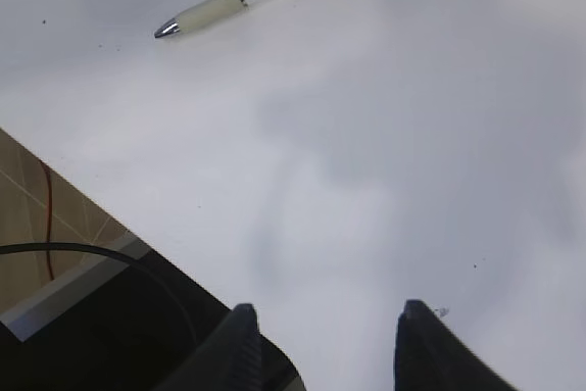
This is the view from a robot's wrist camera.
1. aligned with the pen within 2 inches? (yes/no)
no
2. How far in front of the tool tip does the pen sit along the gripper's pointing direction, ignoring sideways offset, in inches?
approx. 8.0 inches
